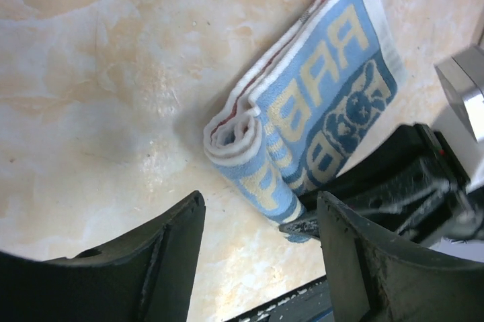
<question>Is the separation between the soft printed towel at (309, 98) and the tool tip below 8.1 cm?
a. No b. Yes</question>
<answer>a.</answer>
